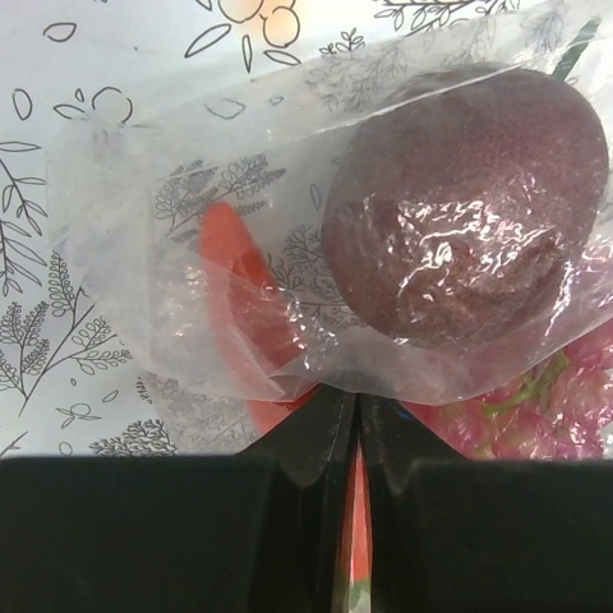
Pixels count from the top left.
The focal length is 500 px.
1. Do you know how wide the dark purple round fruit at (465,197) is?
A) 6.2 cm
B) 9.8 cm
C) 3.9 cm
A)
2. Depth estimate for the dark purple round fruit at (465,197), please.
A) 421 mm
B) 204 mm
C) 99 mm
C)
